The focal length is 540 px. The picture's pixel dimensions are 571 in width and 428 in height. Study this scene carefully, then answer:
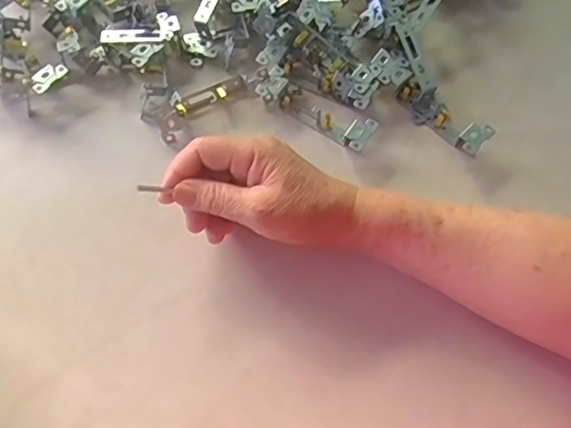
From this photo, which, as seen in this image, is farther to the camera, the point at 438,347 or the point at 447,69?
the point at 447,69

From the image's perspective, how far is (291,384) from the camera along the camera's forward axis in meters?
0.396

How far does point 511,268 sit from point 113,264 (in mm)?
294

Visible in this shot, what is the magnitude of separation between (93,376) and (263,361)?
0.405 feet

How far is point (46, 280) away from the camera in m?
0.421

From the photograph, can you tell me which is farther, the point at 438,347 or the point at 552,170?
the point at 552,170

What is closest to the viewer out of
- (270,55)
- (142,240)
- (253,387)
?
(253,387)

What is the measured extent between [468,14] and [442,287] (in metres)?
0.283

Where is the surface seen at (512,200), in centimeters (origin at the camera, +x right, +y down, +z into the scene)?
(19.4, -1.1, 46.3)

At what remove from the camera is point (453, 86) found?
0.485 meters

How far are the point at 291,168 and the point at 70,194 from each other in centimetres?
19.8

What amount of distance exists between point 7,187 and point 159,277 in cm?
15.8

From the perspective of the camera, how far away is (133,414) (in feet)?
1.264

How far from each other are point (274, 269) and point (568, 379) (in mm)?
229

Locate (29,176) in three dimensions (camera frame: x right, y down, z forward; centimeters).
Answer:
(-21.6, -3.2, 45.9)

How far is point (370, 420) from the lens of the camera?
0.389m

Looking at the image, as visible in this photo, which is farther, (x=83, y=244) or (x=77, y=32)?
(x=77, y=32)

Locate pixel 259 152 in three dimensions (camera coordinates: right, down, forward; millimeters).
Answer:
(-18, -43, 379)

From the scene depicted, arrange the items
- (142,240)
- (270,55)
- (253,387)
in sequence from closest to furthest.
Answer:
(253,387)
(142,240)
(270,55)

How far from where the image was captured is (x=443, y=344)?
0.410 meters

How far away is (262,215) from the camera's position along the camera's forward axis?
373mm

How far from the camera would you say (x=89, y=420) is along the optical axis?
383 millimetres

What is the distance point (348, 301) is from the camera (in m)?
0.417
